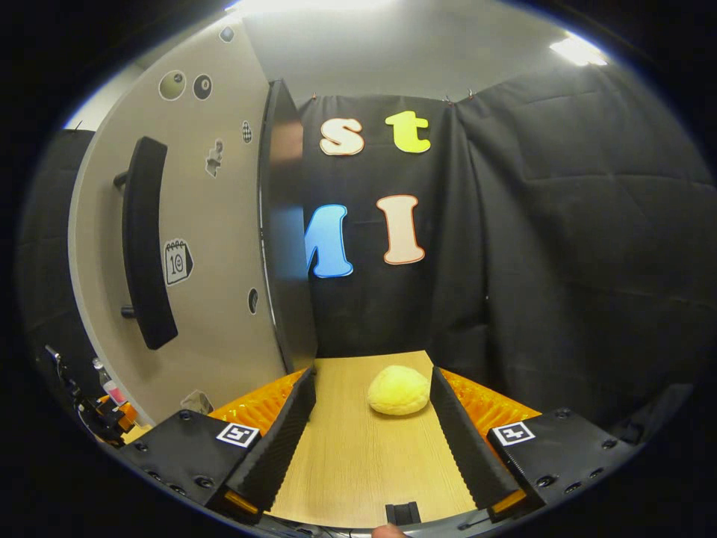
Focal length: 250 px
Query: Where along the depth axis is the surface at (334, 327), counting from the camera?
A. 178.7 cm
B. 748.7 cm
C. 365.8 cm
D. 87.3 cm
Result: D. 87.3 cm
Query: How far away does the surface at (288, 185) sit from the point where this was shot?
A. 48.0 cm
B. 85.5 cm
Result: A. 48.0 cm
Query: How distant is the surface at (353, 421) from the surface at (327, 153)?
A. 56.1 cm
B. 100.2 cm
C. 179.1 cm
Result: B. 100.2 cm
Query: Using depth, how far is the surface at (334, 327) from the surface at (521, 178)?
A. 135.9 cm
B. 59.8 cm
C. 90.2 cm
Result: C. 90.2 cm
